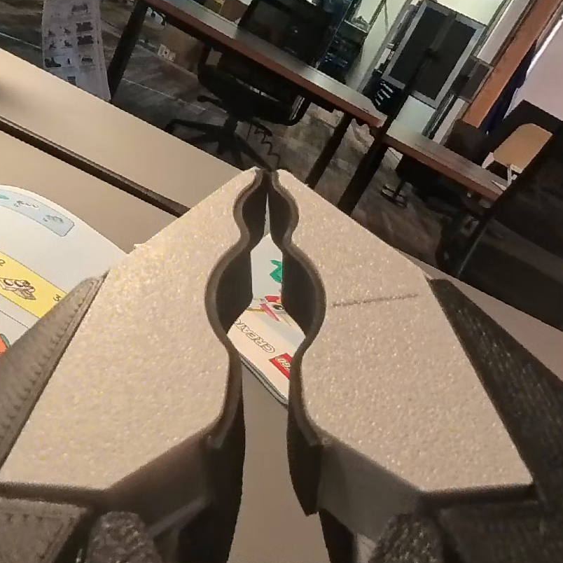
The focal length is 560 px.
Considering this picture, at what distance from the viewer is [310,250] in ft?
0.342

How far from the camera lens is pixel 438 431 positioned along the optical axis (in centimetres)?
7.3

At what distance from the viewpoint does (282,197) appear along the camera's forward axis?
12.0 centimetres

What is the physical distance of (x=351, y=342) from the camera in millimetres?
86

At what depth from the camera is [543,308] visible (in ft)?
6.635
